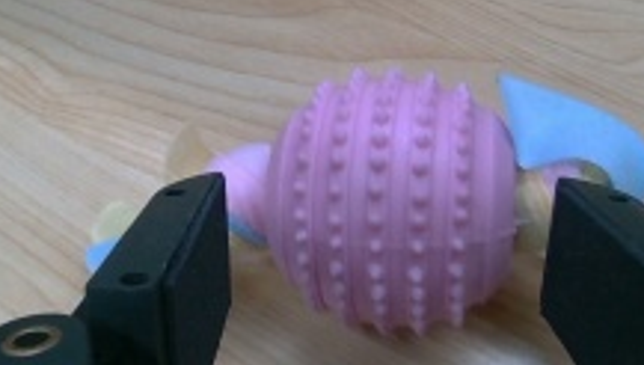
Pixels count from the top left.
point (330, 10) or the pink studded toy located at (390, 200) nearer to camera
Going with the pink studded toy located at (390, 200).
What's the camera depth reading for point (25, 78)? A rough figure will do.
Roughly 21 cm.
Estimate depth: point (357, 140). A rough figure will do.
Roughly 10 cm.
Of point (455, 209) and point (197, 31), which is a longer way from the camera?
Point (197, 31) is deeper.
